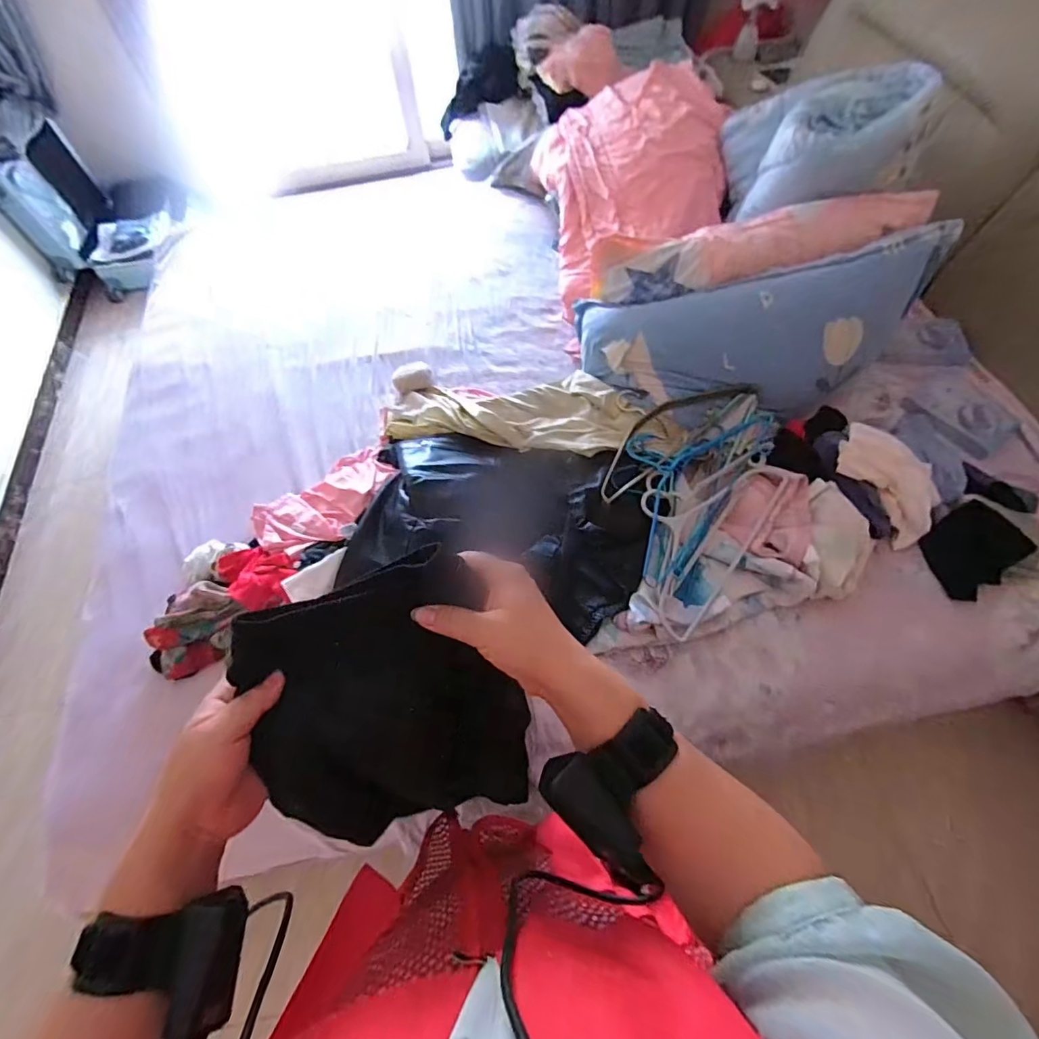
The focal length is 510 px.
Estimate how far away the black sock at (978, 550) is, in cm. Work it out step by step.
Endpoints: (945, 594), (1019, 526)
True span: about 19.9 cm
Apparent span = sqrt((1019 - 945)^2 + (594 - 526)^2) = 100 px
Distance from the camera = focal length * true span / apparent span = 510 * 19.9 / 100 = 101.5 cm
